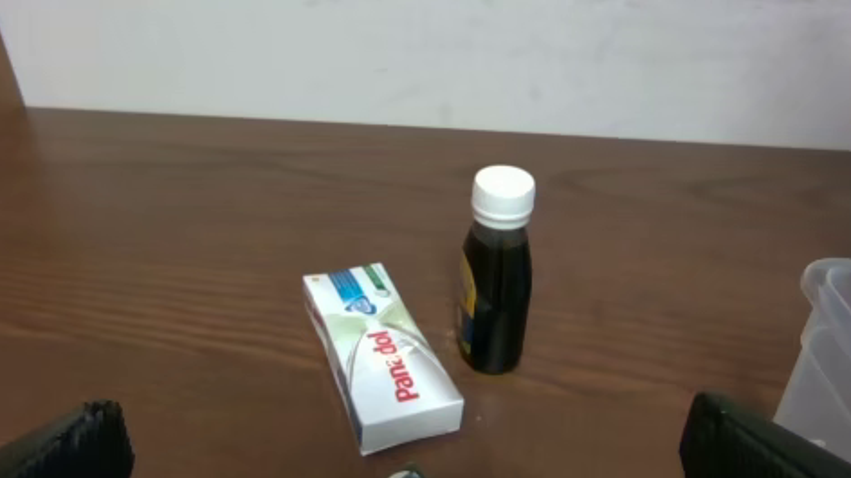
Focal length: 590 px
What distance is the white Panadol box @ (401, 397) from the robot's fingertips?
185 mm
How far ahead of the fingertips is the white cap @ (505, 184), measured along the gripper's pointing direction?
185 mm
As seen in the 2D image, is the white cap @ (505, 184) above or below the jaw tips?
above
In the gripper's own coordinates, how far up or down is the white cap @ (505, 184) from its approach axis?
down: 35 mm
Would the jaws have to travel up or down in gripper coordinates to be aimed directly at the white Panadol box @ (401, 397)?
down
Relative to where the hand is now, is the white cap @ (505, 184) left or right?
right
